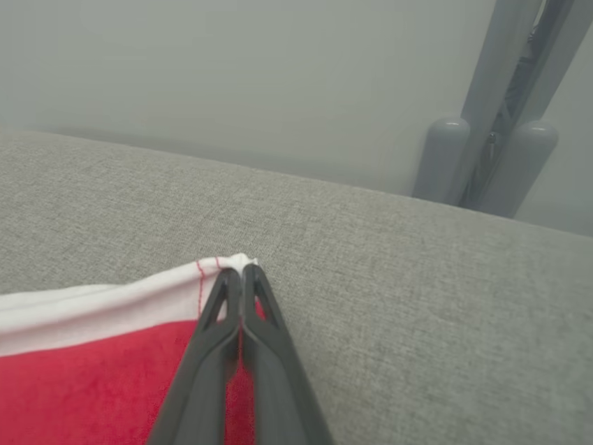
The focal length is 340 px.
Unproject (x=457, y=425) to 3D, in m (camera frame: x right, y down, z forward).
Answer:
(0.039, 0.049, 0.086)

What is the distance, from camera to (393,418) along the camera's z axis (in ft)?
0.29

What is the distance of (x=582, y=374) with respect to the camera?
0.10 meters

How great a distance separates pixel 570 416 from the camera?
0.09 m

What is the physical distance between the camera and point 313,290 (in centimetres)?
11.3

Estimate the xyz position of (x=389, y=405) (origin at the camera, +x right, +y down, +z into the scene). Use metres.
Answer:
(0.023, 0.047, 0.089)

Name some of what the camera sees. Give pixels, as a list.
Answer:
- grey metal post [494,105]

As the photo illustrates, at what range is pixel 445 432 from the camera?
0.281 ft

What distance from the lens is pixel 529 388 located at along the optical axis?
3.70 inches

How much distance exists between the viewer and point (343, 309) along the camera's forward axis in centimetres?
10.9

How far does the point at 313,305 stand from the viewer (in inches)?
4.31
